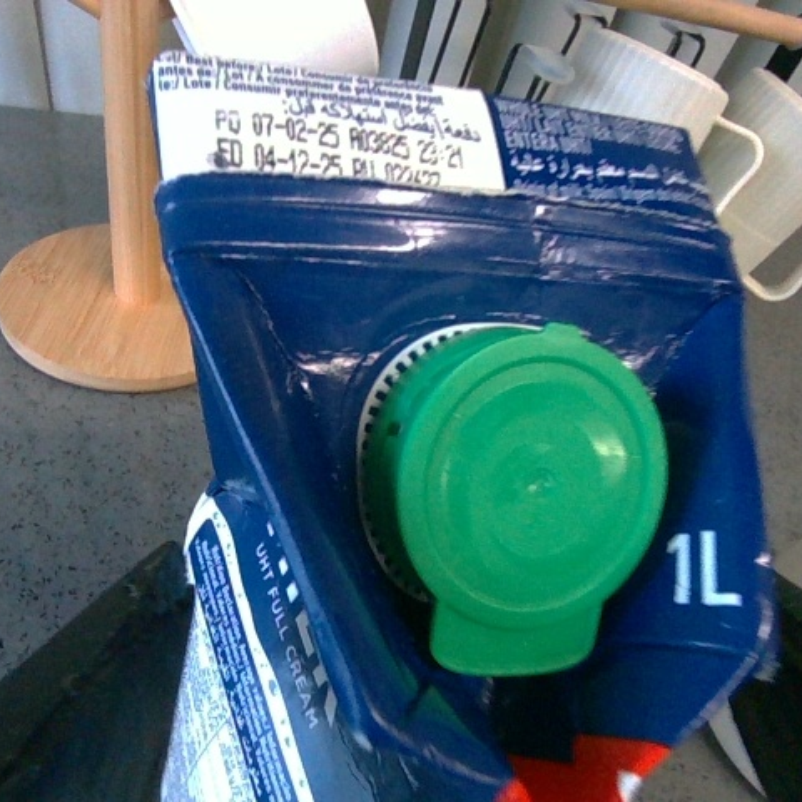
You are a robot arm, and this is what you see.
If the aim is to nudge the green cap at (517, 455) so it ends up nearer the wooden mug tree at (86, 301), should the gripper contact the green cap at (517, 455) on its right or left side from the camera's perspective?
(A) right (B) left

(A)

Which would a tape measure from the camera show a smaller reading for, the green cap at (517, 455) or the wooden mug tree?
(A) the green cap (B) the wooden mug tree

(A)

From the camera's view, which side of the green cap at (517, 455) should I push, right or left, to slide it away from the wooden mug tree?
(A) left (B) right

(A)

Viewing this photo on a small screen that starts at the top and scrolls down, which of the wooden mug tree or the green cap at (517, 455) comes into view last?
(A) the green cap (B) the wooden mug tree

(A)

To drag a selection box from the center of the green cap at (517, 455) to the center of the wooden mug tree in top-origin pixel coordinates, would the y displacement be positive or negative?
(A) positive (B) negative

(B)

